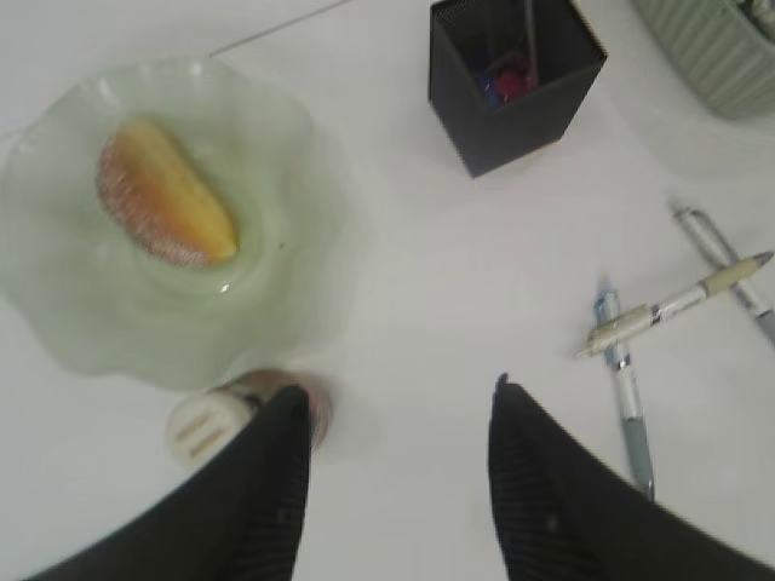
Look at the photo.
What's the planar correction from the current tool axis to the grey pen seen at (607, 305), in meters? Shift 0.139 meters to the right and 0.088 meters down.
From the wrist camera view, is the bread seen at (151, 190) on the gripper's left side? Yes
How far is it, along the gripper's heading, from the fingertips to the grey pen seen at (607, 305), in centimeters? About 25.6 centimeters.
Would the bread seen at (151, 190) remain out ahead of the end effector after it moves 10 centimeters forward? Yes
